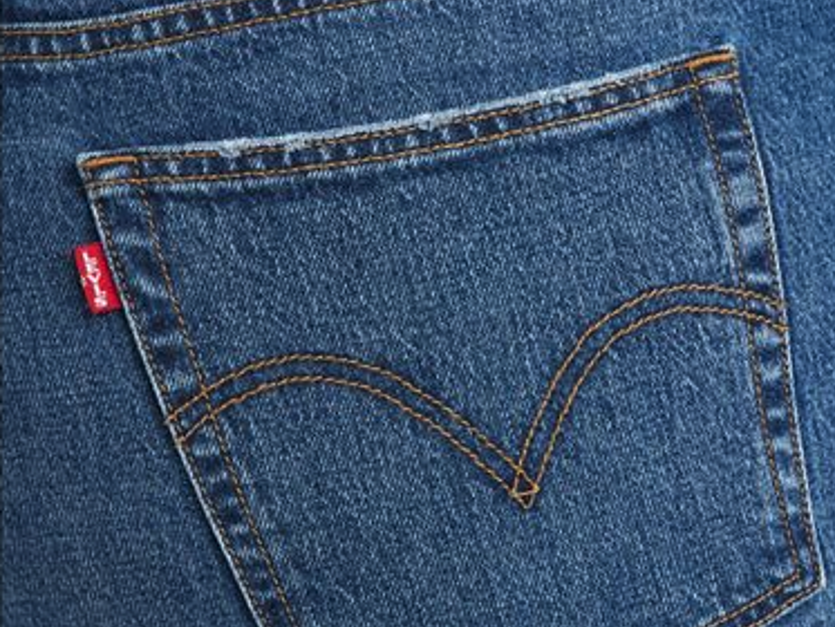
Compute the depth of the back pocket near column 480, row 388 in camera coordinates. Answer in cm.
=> 68.6 centimeters.
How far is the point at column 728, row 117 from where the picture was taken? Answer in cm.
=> 69.4 centimeters.
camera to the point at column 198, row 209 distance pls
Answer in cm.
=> 68.4 centimeters.
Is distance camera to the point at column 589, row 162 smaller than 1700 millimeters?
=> Yes.
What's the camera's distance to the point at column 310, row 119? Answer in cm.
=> 68.3 centimeters.
